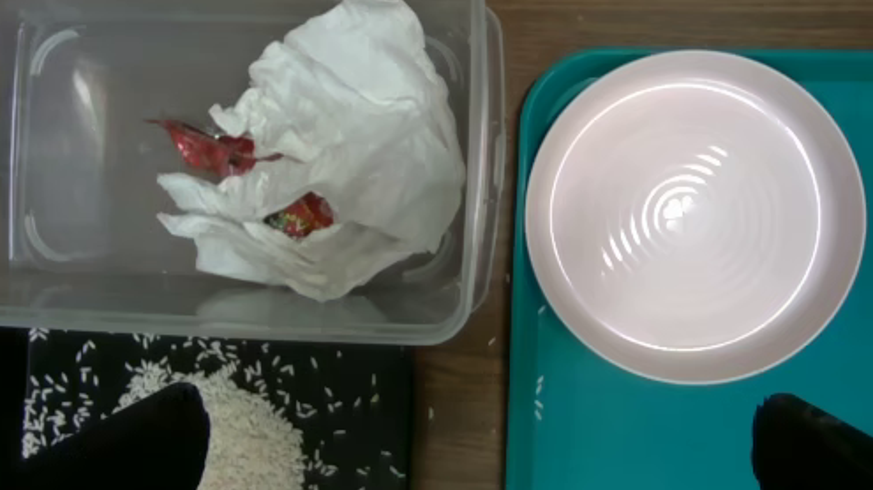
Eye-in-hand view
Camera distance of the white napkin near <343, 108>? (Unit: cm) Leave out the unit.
32.4
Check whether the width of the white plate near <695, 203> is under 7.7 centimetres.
No
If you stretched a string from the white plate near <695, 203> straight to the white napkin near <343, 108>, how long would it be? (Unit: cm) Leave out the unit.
21.0
